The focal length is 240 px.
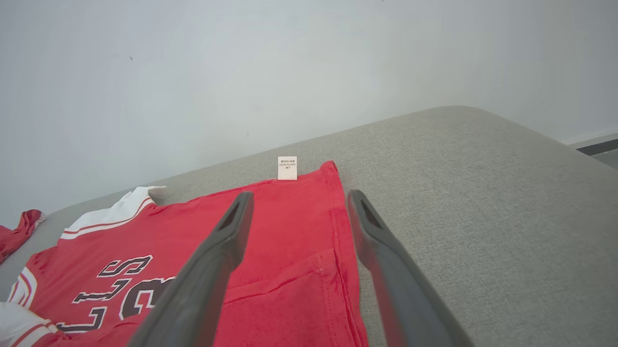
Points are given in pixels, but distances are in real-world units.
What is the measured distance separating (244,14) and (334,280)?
22.13 inches

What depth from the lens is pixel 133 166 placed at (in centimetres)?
66.7

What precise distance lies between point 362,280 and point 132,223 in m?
0.33

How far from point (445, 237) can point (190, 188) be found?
382 mm

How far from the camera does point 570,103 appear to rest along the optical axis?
0.58 m

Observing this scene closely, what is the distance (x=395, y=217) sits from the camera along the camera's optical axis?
231 millimetres

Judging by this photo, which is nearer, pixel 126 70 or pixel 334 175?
pixel 334 175

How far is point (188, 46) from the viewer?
20.44 inches

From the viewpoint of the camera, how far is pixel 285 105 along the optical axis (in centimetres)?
58.5

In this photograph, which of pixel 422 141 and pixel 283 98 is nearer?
pixel 422 141

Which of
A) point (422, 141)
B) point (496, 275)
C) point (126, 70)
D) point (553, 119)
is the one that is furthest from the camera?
point (553, 119)

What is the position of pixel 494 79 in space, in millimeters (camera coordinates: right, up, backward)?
(446, 272, -552)

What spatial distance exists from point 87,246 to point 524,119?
0.96 meters

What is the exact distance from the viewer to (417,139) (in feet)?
1.16

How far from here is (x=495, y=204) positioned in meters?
0.22

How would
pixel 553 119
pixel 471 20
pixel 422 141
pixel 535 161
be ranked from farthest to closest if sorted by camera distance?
pixel 553 119
pixel 471 20
pixel 422 141
pixel 535 161

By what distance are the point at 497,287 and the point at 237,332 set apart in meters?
0.19

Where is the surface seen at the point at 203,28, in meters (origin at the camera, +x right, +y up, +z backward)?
(-0.230, 0.355, -0.502)

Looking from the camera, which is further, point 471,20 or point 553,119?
point 553,119

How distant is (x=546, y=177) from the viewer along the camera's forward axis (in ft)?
0.75

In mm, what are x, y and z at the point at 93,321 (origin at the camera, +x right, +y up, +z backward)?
(-216, -130, -225)

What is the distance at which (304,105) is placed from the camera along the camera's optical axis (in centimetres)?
58.6
